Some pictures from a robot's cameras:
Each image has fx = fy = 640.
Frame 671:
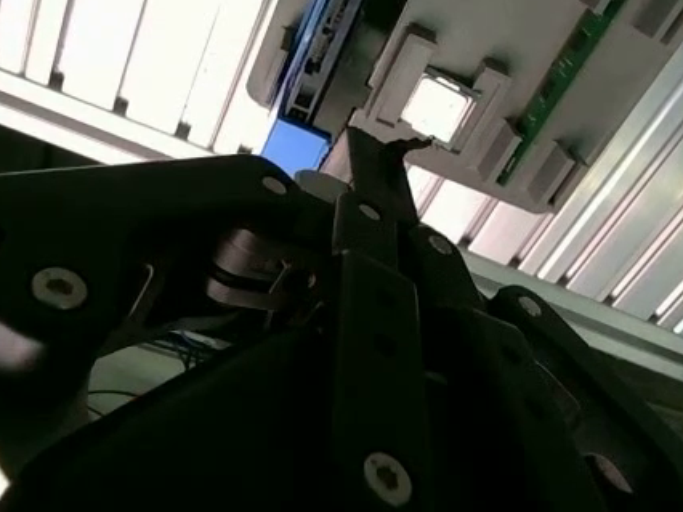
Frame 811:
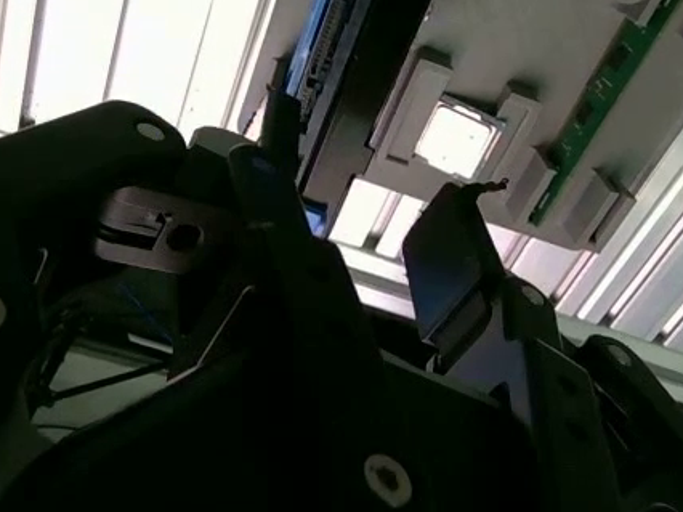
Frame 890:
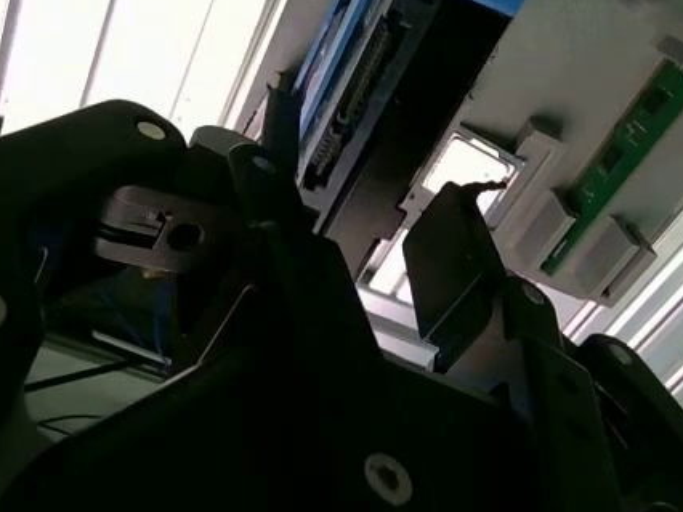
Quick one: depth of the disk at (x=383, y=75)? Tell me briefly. Somewhere near 121 mm.
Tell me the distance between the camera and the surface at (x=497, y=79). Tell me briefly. It's about 271 mm away.
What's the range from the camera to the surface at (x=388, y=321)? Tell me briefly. I'd estimate 357 mm.
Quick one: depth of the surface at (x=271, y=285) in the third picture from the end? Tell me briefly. The depth is 113 mm.
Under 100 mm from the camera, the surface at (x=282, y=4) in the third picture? no
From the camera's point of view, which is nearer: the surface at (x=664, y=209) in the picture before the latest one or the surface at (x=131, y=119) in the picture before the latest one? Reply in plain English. The surface at (x=131, y=119) in the picture before the latest one, by the look of it.
